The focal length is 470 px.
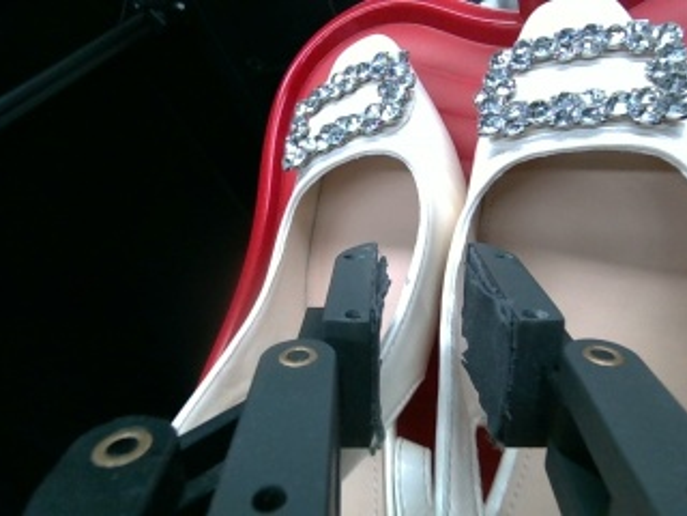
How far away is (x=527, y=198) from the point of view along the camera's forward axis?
0.160 metres

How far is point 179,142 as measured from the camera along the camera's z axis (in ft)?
3.126

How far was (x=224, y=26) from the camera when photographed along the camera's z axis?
881mm

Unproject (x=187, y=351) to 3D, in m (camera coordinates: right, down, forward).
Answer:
(-0.357, 0.217, 1.115)

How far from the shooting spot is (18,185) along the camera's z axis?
792 millimetres

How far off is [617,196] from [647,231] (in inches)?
0.58

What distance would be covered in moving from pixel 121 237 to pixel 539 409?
3.189 feet

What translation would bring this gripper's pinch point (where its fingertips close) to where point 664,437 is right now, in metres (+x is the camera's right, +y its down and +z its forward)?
(0.021, 0.016, -0.056)

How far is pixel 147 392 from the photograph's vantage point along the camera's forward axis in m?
1.078

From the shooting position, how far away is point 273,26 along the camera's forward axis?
2.902ft

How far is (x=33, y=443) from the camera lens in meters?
0.949

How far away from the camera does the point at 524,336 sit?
2.99 inches

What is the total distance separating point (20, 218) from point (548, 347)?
36.45 inches

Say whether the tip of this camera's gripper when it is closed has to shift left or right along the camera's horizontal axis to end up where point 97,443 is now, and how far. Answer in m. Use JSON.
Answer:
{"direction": "left", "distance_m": 0.050}

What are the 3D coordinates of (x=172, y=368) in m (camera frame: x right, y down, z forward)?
(-0.387, 0.253, 1.104)

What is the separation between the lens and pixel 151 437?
0.062 m

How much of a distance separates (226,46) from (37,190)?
16.46 inches

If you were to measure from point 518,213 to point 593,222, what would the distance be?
0.082ft

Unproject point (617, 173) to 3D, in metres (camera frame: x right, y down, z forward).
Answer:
(0.093, -0.029, 0.150)

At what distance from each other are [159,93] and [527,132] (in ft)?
2.926
